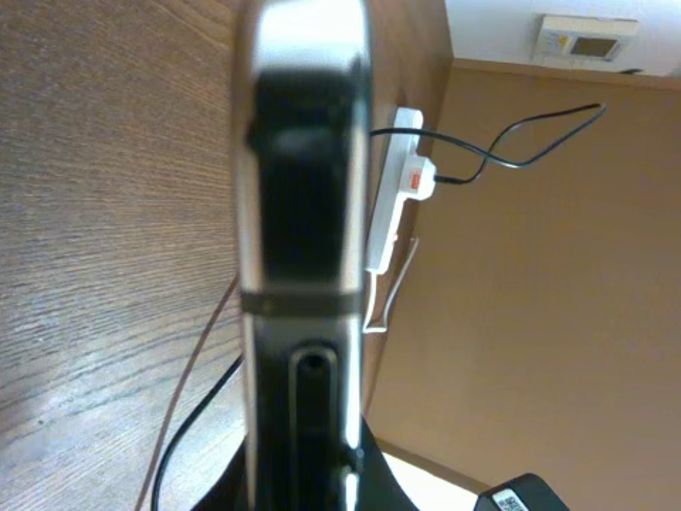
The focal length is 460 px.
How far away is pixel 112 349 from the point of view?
0.184 metres

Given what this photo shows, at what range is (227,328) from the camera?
27.9cm

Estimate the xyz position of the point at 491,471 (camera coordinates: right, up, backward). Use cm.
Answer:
(29.7, -42.7, -91.6)

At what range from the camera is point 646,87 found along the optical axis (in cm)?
81.5

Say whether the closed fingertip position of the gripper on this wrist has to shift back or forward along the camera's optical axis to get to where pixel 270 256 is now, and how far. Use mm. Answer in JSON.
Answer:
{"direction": "back", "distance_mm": 42}

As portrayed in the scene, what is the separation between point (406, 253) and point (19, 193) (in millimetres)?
825

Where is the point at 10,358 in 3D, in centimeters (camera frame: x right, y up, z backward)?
(-10.5, -3.3, -14.0)

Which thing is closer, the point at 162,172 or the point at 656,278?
the point at 162,172

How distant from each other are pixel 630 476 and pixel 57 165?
1.022 meters

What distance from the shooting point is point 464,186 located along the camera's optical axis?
90.9cm

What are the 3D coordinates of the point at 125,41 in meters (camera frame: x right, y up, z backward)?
(-0.076, 0.075, -0.158)

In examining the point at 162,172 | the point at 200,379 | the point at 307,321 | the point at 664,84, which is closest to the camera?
the point at 307,321

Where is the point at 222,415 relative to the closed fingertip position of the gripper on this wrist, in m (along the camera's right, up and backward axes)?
(-0.073, -0.071, -0.205)

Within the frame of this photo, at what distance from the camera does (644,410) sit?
83.2cm

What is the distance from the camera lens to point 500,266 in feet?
2.934

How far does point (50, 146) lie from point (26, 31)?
32 millimetres

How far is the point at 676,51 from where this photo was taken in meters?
0.713

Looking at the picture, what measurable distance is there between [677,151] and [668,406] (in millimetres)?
442

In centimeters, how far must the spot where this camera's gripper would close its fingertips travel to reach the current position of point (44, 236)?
10.8

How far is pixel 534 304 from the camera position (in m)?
0.879

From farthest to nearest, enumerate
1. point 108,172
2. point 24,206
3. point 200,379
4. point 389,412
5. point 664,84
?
point 389,412 → point 664,84 → point 200,379 → point 108,172 → point 24,206

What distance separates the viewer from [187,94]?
196 millimetres

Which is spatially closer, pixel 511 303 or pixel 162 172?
pixel 162 172

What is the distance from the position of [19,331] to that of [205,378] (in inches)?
5.37

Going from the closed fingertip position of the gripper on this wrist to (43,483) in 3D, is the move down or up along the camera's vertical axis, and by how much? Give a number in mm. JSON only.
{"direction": "down", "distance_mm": 51}

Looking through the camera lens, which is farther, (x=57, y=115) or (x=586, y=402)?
(x=586, y=402)

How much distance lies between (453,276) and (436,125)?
0.293 m
